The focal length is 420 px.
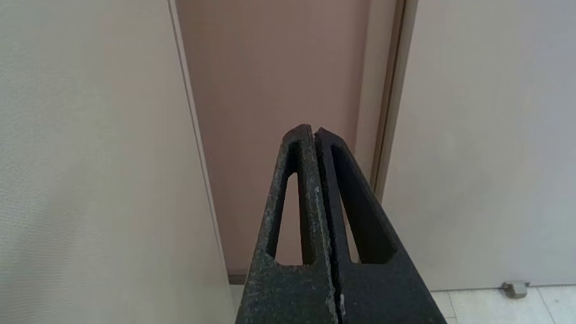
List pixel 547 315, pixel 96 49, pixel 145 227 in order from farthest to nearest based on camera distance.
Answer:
pixel 547 315 → pixel 145 227 → pixel 96 49

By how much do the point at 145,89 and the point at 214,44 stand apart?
248mm

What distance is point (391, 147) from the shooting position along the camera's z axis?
65.7cm

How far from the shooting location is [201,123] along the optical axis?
0.671 metres

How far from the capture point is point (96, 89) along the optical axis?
0.860ft

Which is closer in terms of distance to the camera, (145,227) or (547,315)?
(145,227)

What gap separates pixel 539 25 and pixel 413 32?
159 millimetres

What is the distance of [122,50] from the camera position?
1.000 feet

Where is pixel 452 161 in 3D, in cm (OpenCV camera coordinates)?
(26.5, -0.1, 67.3)

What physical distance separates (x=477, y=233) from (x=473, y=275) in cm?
14.5

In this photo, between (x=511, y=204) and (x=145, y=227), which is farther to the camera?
(x=511, y=204)

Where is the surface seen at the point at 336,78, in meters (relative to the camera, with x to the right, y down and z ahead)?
(0.071, -0.123, 0.613)

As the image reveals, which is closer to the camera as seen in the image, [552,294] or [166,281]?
[166,281]

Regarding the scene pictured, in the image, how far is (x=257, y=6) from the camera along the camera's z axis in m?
0.543

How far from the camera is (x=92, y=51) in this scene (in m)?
0.258

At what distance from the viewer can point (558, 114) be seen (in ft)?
2.014

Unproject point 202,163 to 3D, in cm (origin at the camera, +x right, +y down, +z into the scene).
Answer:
(-12.2, 0.2, 58.5)

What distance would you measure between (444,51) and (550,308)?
28.33 inches

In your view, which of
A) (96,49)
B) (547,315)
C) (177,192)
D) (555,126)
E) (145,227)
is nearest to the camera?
(96,49)

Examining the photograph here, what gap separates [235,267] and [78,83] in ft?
2.503

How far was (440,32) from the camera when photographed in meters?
0.529

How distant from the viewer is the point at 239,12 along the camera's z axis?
55.0cm

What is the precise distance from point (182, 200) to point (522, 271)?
2.494 feet
